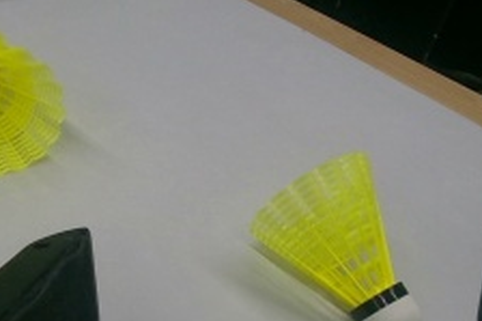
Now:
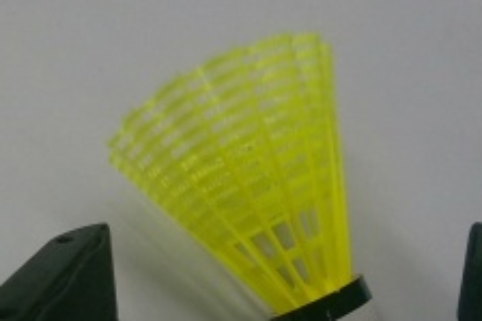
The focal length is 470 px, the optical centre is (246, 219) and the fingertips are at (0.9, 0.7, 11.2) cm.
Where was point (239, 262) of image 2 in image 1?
[331, 277]
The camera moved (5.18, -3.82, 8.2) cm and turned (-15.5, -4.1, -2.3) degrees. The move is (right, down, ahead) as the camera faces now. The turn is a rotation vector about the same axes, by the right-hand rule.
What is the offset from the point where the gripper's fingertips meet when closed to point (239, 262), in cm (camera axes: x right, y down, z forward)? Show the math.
Same point in image 1: (331, 277)
Lens distortion: small
With the camera's turn undone = (331, 277) rotated by (15.5, 4.1, 2.3) degrees = (367, 153)
Shift in x = 367 - 239 = 128 px
Pixels from centre = 367 - 246 = 121 px
Depth = (focal length · move right - pixels from centre · move ahead) / shift = (470 · 5.18 - 121 · 8.2) / 128 = (2434.6 - 992.2) / 128 = 1442.4 / 128 = 11.3 cm
Right of the camera = (x - centre x) · depth / focal length = (239 - 246) · 11.3 / 470 = -0.2 cm
Down from the camera = (y - centre y) · depth / focal length = (262 - 219) · 11.3 / 470 = 1.0 cm
From the fingertips = (right, down, depth) - fingertips = (-0.2, 1.0, 11.3) - (0.9, 0.7, 11.2) = (-1.1, 0.3, 0.1) cm
Is that point where the fingertips would close? yes
